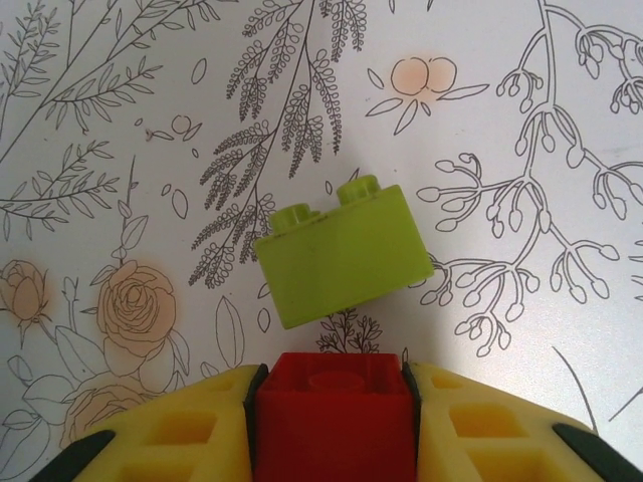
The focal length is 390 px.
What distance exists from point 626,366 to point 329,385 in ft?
0.251

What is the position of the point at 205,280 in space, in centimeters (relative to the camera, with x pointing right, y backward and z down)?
(-3.5, -11.4, 1.1)

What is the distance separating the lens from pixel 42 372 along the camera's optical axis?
0.398ft

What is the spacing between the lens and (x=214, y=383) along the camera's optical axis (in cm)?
8.1

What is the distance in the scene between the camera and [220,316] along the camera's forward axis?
11.3cm

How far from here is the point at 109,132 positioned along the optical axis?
0.119m

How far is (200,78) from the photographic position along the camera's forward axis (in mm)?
115

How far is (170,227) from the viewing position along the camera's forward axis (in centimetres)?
11.6

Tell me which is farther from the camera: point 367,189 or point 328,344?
point 328,344

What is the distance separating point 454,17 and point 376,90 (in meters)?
0.028

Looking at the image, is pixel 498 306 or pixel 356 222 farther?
pixel 498 306

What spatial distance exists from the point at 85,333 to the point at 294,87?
9.7cm

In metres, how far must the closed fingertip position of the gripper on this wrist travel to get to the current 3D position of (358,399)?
0.019

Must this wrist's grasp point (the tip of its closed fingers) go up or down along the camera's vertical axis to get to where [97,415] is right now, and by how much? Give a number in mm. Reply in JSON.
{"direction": "down", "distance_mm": 19}

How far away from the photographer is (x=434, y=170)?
4.13 inches

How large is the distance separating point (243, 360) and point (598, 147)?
0.363 ft

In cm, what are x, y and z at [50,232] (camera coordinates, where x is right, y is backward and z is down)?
(-8.6, -12.2, -0.3)

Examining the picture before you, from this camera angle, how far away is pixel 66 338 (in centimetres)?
12.0

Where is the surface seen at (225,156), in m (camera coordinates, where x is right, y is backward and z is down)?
(-0.029, -0.114, -0.025)

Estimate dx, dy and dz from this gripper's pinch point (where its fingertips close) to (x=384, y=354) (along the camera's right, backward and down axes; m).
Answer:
(0.013, -0.001, -0.007)

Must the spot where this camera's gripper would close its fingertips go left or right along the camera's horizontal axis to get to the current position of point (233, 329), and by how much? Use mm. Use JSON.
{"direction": "left", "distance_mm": 28}

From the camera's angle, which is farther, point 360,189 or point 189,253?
point 189,253

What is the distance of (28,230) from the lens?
12.3 centimetres

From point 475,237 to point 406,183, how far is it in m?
0.023

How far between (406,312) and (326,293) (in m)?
0.037
